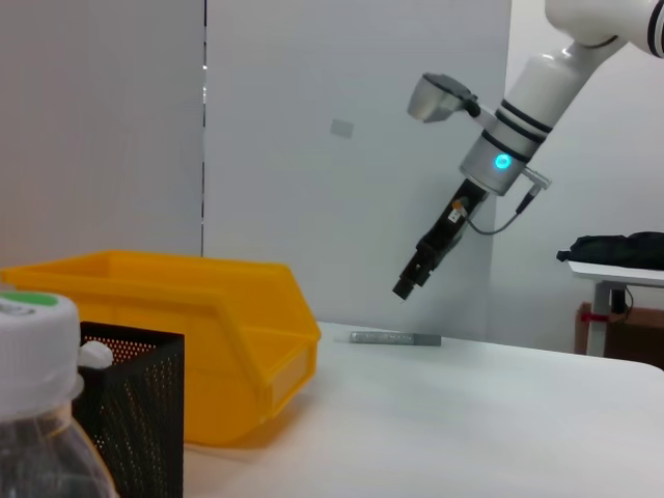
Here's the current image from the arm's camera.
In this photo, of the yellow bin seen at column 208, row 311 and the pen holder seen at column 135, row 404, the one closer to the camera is the pen holder.
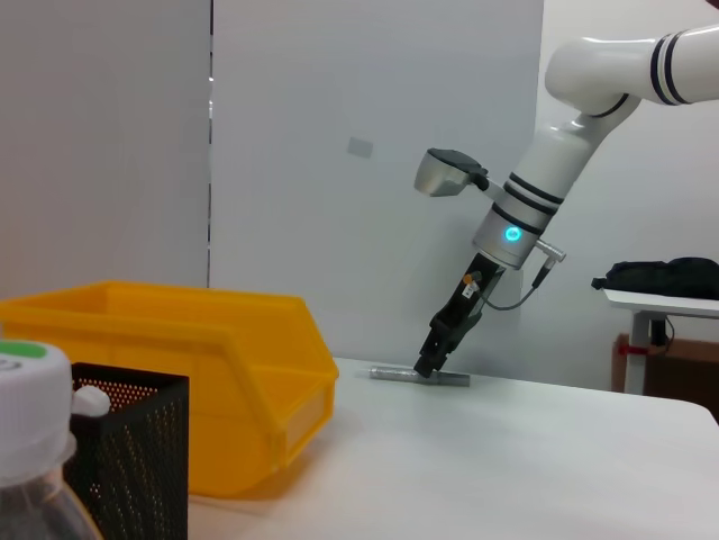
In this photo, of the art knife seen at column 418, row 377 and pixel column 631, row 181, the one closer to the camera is the art knife seen at column 418, row 377.
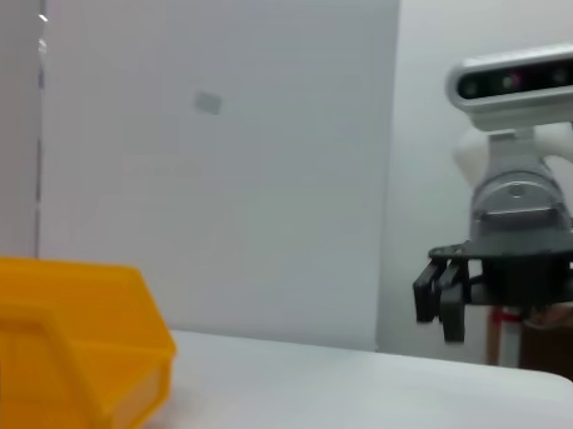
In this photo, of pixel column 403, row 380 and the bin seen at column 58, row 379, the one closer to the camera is the bin seen at column 58, row 379.
